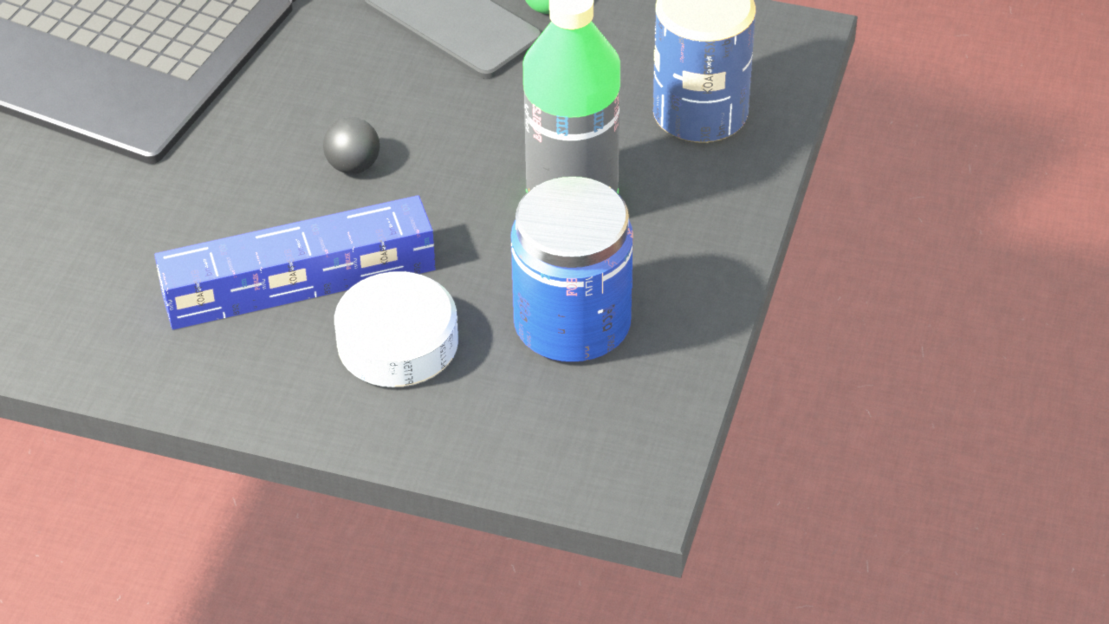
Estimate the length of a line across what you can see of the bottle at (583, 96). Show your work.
Physical size ≈ 6.7 cm
Endpoints: (524, 96), (619, 96)
Size in the image = 619 - 524 = 95 px
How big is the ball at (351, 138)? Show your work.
Physical size ≈ 4.2 cm
Endpoints: (351, 117), (351, 173)
Size in the image = 173 - 117 = 56 px
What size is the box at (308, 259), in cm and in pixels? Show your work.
Physical size ≈ 19.6 cm
Endpoints: (162, 292), (432, 232)
Size in the image = √((432 - 162)² + (292 - 232)²) = 277 px
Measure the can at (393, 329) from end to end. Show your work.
Physical size ≈ 8.3 cm
Endpoints: (336, 333), (456, 326)
Size in the image = √((456 - 336)² + (333 - 326)²) = 120 px
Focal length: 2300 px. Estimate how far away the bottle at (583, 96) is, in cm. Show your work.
Distance from the camera = focal length · physical size / size in the image = 2300 · 6.7 / 95 = 162.2 cm
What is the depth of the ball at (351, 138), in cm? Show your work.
Distance from the camera = focal length · physical size / size in the image = 2300 · 4.2 / 56 = 172.5 cm
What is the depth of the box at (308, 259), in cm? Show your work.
Distance from the camera = focal length · physical size / size in the image = 2300 · 19.6 / 277 = 162.7 cm
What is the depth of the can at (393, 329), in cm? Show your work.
Distance from the camera = focal length · physical size / size in the image = 2300 · 8.3 / 120 = 159.1 cm
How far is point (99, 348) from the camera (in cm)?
162.9
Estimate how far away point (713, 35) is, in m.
1.69
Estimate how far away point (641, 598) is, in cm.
263.5
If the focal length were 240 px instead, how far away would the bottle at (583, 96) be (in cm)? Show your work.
Distance from the camera = focal length · physical size / size in the image = 240 · 6.7 / 95 = 16.9 cm
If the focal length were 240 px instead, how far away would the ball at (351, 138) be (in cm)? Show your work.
Distance from the camera = focal length · physical size / size in the image = 240 · 4.2 / 56 = 18.0 cm
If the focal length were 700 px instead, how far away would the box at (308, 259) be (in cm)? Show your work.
Distance from the camera = focal length · physical size / size in the image = 700 · 19.6 / 277 = 49.5 cm
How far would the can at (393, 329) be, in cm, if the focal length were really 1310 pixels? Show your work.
Distance from the camera = focal length · physical size / size in the image = 1310 · 8.3 / 120 = 90.6 cm
